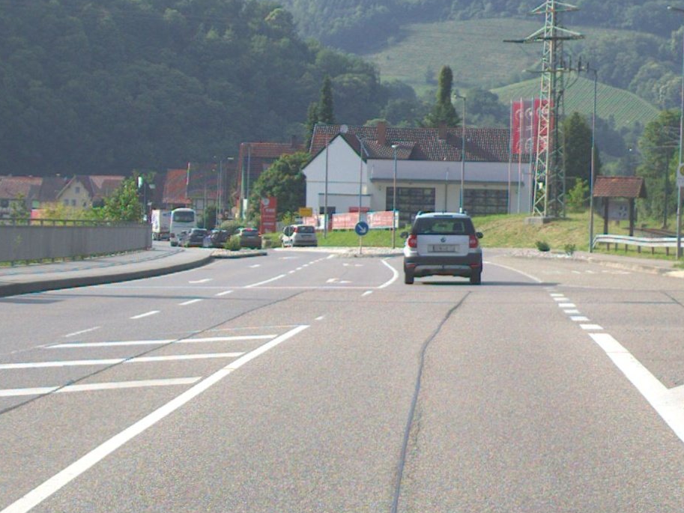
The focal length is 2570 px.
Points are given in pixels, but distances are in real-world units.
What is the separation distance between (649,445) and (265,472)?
9.79ft

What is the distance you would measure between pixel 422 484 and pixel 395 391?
6.69m

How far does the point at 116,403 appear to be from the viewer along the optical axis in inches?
762

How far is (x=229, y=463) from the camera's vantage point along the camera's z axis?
1488 centimetres

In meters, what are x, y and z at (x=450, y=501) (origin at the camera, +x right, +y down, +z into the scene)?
(0.56, 1.25, 13.15)

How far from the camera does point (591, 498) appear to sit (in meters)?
13.3

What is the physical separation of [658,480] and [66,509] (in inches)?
138

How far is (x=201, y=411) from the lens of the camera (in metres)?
18.6

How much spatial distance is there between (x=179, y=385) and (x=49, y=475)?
708 cm

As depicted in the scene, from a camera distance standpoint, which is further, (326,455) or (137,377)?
(137,377)

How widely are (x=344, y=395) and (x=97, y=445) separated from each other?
15.6 feet

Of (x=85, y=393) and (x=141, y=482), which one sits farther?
(x=85, y=393)

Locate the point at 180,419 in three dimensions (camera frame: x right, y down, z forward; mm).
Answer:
(-1115, 1128, 17876)

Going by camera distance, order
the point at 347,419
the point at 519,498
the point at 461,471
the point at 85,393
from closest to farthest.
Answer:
the point at 519,498 < the point at 461,471 < the point at 347,419 < the point at 85,393

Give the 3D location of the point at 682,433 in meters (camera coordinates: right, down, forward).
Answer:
(2.28, 1.18, 17.15)

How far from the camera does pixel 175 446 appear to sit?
627 inches

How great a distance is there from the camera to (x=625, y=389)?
20952mm

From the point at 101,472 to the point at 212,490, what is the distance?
1034 mm

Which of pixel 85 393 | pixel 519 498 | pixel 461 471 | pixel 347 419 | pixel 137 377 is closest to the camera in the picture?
pixel 519 498

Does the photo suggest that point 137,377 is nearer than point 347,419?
No

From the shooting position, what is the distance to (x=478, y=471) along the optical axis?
14641 millimetres

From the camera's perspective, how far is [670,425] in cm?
1776

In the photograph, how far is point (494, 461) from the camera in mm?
15185
